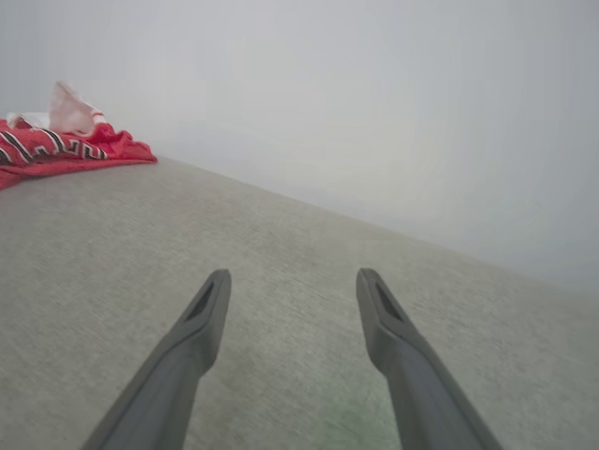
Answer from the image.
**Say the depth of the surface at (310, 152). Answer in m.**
0.458

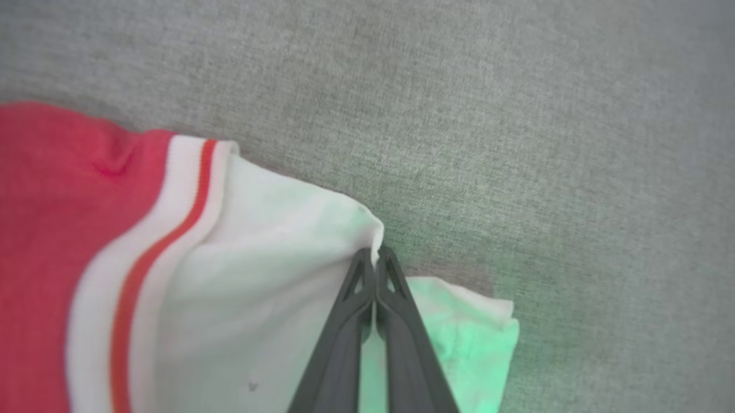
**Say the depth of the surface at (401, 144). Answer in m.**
0.108

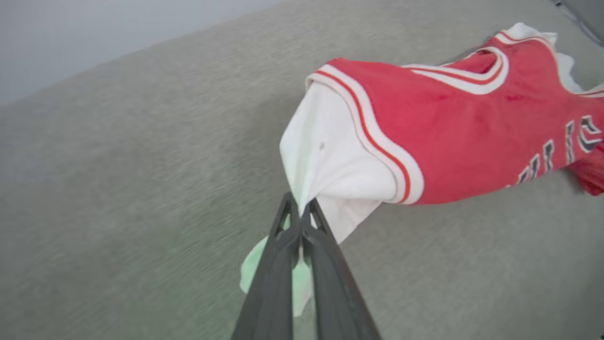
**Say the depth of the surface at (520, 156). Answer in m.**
0.209

